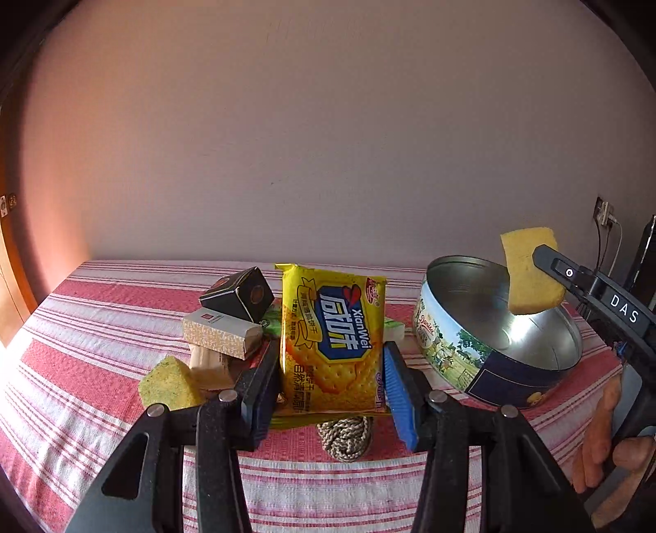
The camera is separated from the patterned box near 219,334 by 21.4cm.
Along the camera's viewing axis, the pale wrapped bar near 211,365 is 20.6cm out.
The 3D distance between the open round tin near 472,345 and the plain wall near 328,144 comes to 32.9cm.
